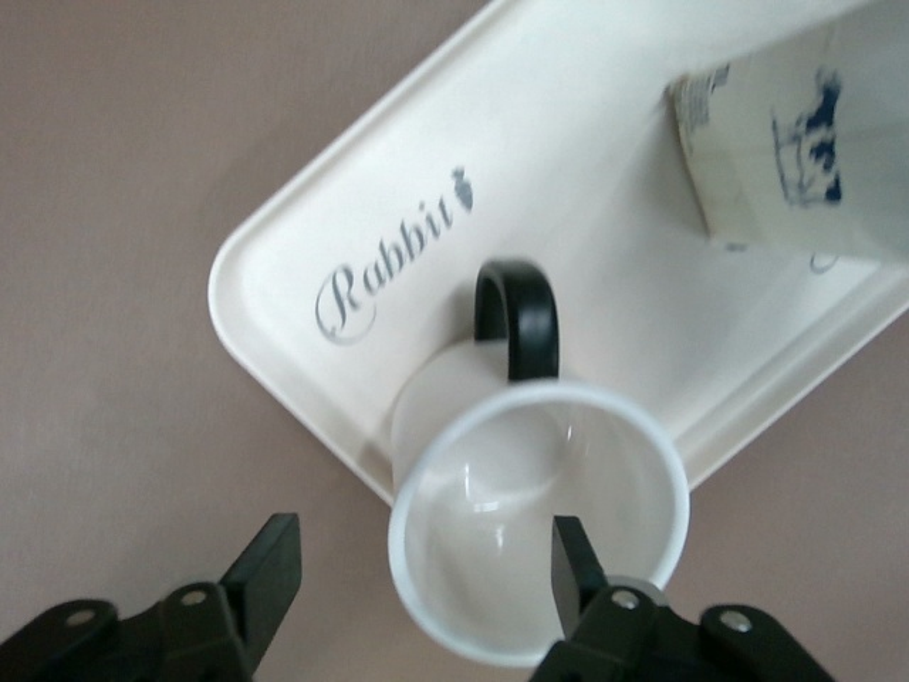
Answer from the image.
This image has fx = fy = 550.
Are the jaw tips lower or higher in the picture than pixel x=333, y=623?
higher
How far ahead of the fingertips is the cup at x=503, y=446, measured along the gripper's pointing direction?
3.5 in
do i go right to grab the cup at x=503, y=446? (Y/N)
Y
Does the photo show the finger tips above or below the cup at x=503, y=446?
below
